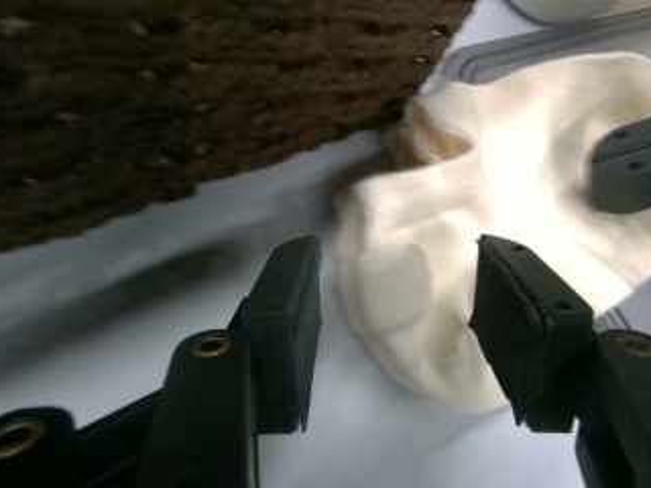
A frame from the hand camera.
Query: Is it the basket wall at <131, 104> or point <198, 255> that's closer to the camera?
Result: basket wall at <131, 104>
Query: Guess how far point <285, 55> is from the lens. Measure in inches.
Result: 3.8
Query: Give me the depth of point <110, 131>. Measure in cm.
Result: 9.2
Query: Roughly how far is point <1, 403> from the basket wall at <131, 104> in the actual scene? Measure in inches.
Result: 2.7
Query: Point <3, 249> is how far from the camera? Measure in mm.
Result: 102
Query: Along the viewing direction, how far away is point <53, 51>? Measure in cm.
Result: 7.1
